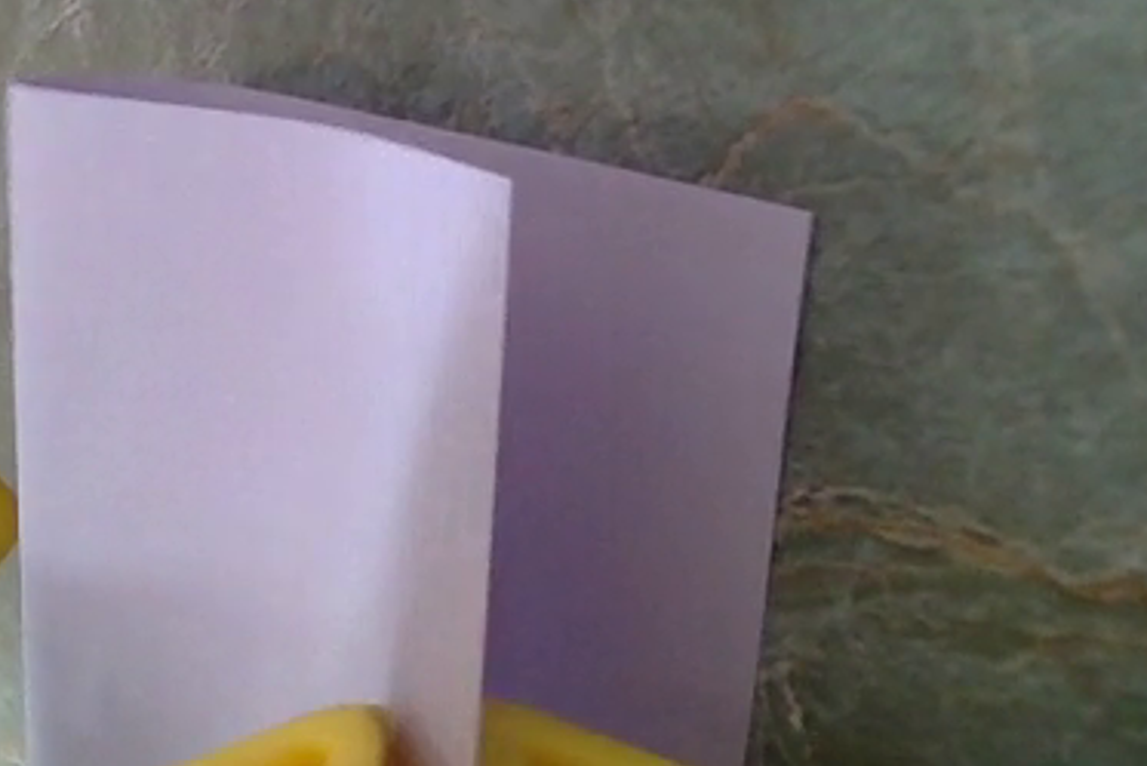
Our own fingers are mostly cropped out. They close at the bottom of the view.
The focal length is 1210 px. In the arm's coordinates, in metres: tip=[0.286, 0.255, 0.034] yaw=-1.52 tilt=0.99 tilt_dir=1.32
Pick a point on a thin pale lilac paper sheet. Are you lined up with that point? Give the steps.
Thin pale lilac paper sheet: at (265, 303)
Spot straight below the gripper: (429, 759)
Error right in the image ≈ -0.029 m
Error up in the image ≈ 0.031 m
Image right, in the arm's axes = (cos(yaw), sin(yaw)) = (cos(-1.52), sin(-1.52)) = (0.051, -0.999)
Image up, in the arm's axes = (-sin(yaw), cos(yaw)) = (0.999, 0.051)
Move = error right × image right + error up × image up = -0.029 × (0.051, -0.999) + 0.031 × (0.999, 0.051) = (0.029, 0.031) m
New position = tip + move = (0.286, 0.255) + (0.029, 0.031) = (0.315, 0.286) m
Length of the move = √(0.029² + 0.031²) = 0.042 m
Lined up (within 0.02 m)? 0.042 ≥ 0.02, so no
